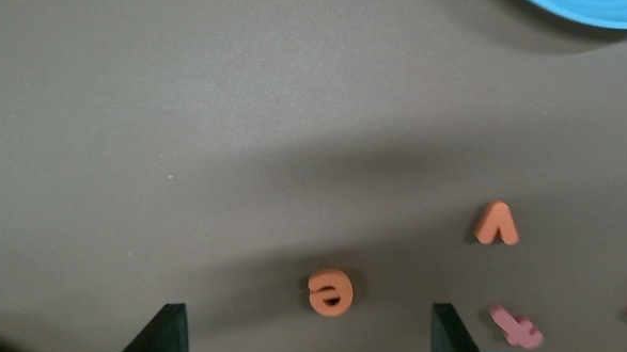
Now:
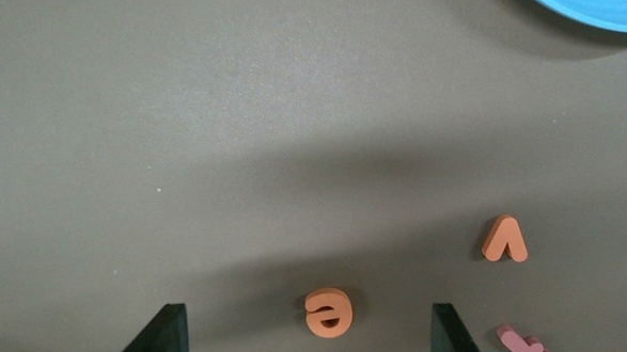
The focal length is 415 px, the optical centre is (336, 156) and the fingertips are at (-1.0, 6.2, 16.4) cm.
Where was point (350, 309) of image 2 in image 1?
[351, 289]
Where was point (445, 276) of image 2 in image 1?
[441, 259]
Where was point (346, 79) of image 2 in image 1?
[347, 72]
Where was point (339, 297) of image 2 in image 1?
[340, 277]
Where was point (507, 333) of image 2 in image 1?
[499, 312]
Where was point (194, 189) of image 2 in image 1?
[204, 176]
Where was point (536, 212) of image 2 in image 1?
[527, 198]
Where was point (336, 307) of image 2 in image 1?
[337, 287]
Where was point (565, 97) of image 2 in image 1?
[554, 89]
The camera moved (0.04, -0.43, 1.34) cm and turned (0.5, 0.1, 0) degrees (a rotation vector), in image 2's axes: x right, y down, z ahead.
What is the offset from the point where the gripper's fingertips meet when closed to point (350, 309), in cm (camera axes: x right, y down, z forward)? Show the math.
Match in image 1: (351, 289)
Lens distortion: small
Corrected for the turn = (351, 289) rotated by (-0.5, -0.1, 0) degrees = (350, 293)
Disparity in y = 293 - 309 = -16 px
Pixels from centre = 293 - 156 = 137 px
Depth = (focal length · move down - pixels from centre · move ahead) / disparity = (415 · (-0.43) - 137 · 1.34) / (-16) = (-178.45 - 183.58) / (-16) = -362.03 / (-16) = 22.6 cm
Right of the camera = (x - centre x) · depth / focal length = (350 - 336) · 22.6 / 415 = 0.8 cm
Down from the camera = (y - centre y) · depth / focal length = (309 - 156) · 22.6 / 415 = 8.3 cm
From the fingertips = (right, down, depth) - fingertips = (0.8, 8.3, 22.6) - (-1.0, 6.2, 16.4) = (1.8, 2.1, 6.2) cm
If I closed now, would that point be between the fingertips? no
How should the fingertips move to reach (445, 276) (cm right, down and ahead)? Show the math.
Match in image 1: (441, 259)
Lens distortion: small, but the shift is too small to rely on once the turn is undone
Depth ≈ 22.8 cm
Right of the camera = (x - centre x) · depth / focal length = (445 - 336) · 22.8 / 415 = 6.0 cm
Down from the camera = (y - centre y) · depth / focal length = (276 - 156) · 22.8 / 415 = 6.6 cm
From the fingertips = (right, down, depth) - fingertips = (6.0, 6.6, 22.8) - (-1.0, 6.2, 16.4) = (7.0, 0.4, 6.4) cm
If I closed now, would that point be between the fingertips? no
